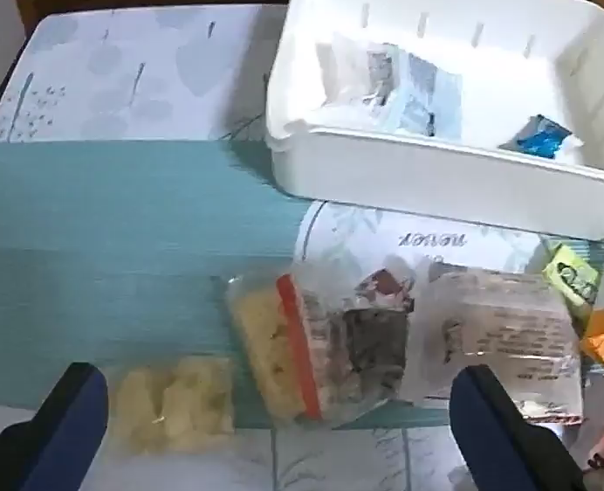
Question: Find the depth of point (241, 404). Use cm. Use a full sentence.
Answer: From where the picture was taken, point (241, 404) is about 28.8 cm away.

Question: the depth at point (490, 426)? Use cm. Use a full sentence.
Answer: The depth of point (490, 426) is 9.1 cm.

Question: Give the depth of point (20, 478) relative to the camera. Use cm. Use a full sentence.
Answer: The z-distance from the camera to point (20, 478) is 6.9 cm.

